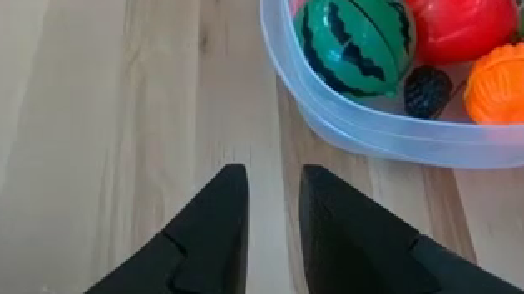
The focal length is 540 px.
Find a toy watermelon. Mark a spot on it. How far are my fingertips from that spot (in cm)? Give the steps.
Where the fingertips would meet: at (283, 193), depth ~ 11.0 cm
Toy watermelon: at (353, 34), depth ~ 23.9 cm
Ahead = object depth - fingertip depth = 23.9 - 11.0 = 12.9 cm
Right of the fingertips ~ 4.3 cm
Down from the fingertips ~ -4.8 cm
Distance = sqrt(ahead**2 + right**2 + down**2) = sqrt(12.9**2 + 4.3**2 + (-4.8)**2) = 14.4 cm
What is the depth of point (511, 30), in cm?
26.1
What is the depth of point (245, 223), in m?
0.083
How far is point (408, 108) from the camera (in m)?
0.270
